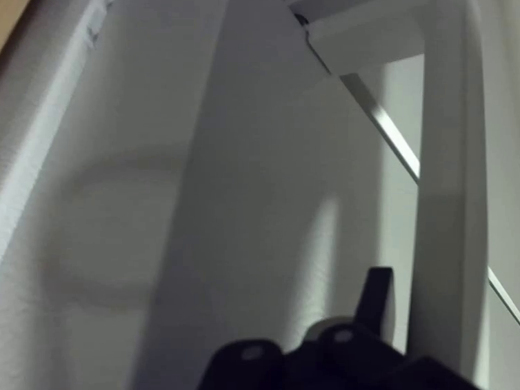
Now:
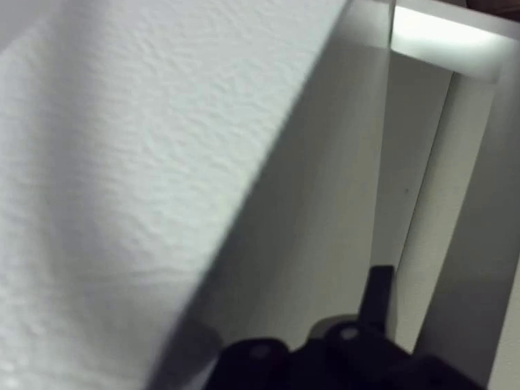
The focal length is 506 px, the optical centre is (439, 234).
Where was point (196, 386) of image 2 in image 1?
moved
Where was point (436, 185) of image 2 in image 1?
out of view
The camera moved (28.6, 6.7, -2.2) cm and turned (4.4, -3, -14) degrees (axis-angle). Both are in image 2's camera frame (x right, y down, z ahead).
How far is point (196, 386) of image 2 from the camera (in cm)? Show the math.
Match in image 1: it moved, so can't triangulate
Estimated depth ≈ 11.0 cm
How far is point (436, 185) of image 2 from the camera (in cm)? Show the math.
Match in image 1: out of view, so can't triangulate
Estimated depth ≈ 110.4 cm
